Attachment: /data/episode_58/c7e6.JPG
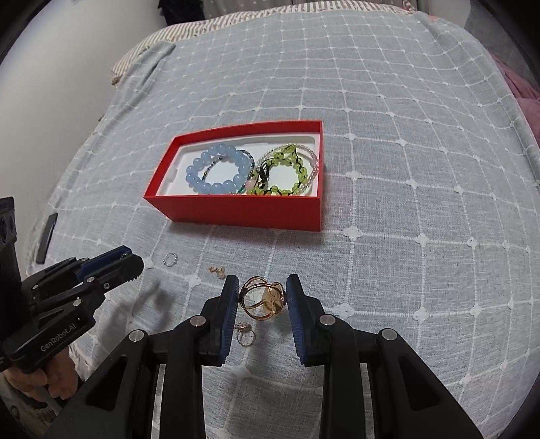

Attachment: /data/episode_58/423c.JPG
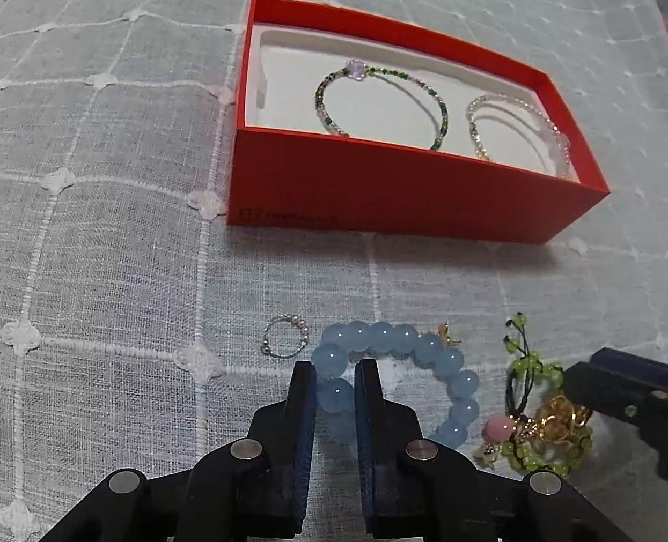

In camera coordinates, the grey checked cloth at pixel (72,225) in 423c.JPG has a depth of fourteen centimetres.
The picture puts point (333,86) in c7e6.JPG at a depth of thirty-one centimetres.
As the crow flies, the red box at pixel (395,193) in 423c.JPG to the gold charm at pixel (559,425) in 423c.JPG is thirteen centimetres.
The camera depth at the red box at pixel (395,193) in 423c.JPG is fifteen centimetres.
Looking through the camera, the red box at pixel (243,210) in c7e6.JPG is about eighteen centimetres away.
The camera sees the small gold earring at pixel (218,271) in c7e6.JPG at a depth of twenty centimetres.
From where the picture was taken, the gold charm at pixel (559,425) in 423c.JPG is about fifteen centimetres away.
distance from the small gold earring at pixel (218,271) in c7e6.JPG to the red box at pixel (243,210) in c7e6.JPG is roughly seven centimetres
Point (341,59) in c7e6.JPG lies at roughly thirty-seven centimetres from the camera.
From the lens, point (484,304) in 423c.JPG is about eighteen centimetres away.
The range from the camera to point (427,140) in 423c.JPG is sixteen centimetres.
